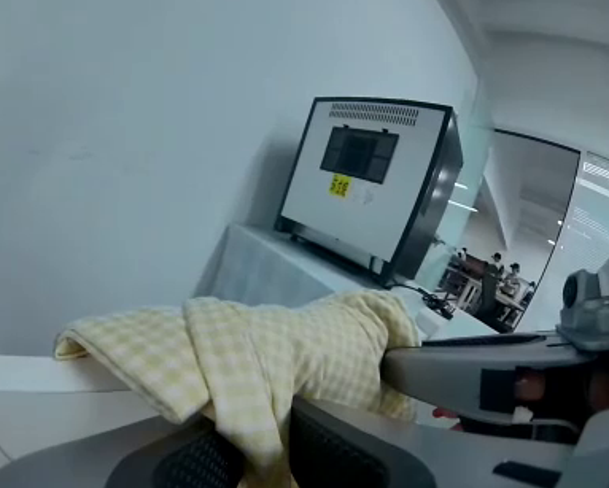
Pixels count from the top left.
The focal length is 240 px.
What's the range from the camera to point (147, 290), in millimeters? Point (147, 290) sits about 725 mm away.
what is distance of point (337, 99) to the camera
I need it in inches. The depth is 27.5 in.
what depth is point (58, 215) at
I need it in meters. 0.488 m or so.
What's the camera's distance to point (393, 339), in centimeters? 14.2 cm.
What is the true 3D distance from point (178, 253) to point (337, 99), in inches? Roughly 28.4 in in a straight line.
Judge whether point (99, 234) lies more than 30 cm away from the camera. yes
